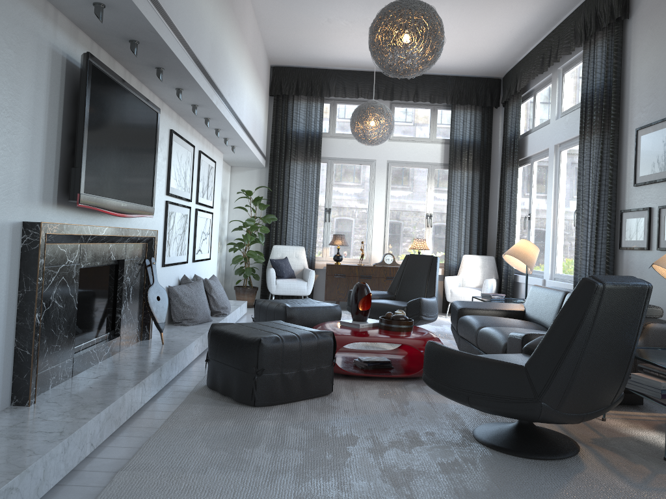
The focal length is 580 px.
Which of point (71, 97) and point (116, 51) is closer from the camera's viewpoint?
point (71, 97)

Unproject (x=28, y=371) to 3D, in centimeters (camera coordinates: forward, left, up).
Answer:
(239, 126, -60)

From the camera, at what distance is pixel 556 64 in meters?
6.37

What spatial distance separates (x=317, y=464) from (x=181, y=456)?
0.55 meters

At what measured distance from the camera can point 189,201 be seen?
5227 mm

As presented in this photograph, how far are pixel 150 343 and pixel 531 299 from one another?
3039mm

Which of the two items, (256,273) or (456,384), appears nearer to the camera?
(456,384)

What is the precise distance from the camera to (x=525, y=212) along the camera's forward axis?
7281 millimetres

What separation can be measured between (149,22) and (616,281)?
2.35 metres

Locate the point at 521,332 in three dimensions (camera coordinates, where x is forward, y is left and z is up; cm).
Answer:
(339, -111, -63)

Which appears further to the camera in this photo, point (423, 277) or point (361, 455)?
point (423, 277)

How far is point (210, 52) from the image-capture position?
4.08 m

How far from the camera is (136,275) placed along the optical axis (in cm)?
382

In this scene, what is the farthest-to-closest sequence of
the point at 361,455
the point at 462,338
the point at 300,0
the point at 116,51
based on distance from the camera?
the point at 300,0 → the point at 462,338 → the point at 116,51 → the point at 361,455

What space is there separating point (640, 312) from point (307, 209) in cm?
583

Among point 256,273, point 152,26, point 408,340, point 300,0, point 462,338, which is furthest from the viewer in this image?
point 256,273

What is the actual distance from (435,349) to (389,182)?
18.1ft

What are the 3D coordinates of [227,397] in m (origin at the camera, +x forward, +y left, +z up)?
(3.21, 0.59, -0.96)

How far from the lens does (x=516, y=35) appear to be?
253 inches

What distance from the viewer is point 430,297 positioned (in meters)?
5.27

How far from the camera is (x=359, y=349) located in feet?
15.9

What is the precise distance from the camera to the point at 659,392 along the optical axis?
8.70ft

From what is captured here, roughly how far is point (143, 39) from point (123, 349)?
190 centimetres
